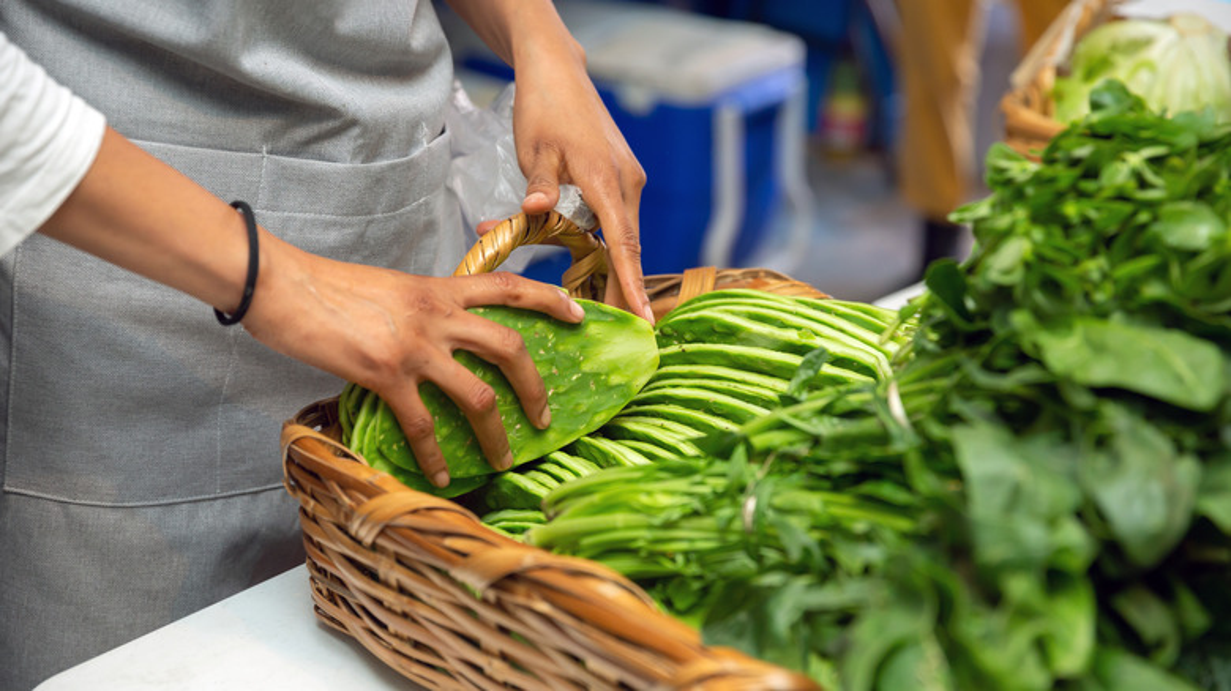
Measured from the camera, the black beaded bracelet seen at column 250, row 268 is 74.9 centimeters away.
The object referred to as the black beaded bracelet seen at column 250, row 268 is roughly 6.3 centimeters long.
